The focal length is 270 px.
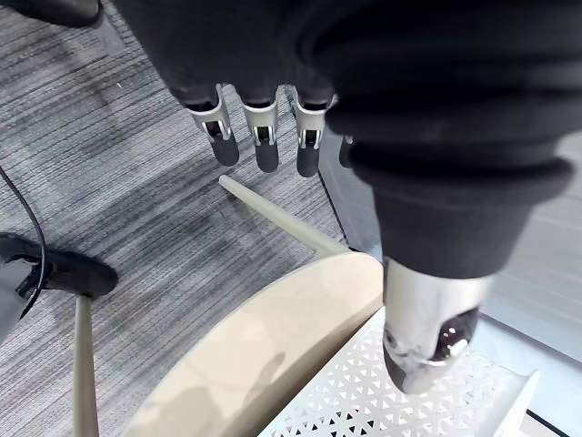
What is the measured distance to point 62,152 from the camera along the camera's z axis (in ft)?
1.508

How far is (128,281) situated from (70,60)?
15.69 inches

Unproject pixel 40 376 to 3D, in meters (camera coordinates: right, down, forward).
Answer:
(-0.503, 0.290, 0.527)

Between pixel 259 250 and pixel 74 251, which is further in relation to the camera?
pixel 259 250

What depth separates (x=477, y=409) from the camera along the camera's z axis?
19.8 cm

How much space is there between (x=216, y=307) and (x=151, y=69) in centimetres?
51.8

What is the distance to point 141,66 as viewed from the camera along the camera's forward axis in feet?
1.586

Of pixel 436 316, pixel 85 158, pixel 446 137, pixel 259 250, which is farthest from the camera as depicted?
pixel 259 250

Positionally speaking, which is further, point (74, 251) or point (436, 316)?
point (74, 251)

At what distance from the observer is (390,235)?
66mm

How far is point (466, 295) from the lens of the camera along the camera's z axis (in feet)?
0.217

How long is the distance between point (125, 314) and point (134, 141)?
0.350 m

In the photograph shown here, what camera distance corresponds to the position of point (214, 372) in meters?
0.211

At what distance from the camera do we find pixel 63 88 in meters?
0.443

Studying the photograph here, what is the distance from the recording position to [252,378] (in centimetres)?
23.1

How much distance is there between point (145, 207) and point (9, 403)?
458 millimetres

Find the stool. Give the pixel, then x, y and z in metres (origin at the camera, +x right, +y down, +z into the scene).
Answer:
(272, 346), at (-0.022, 0.101, 0.233)

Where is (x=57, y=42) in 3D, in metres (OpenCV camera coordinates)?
(-0.378, -0.290, 0.423)
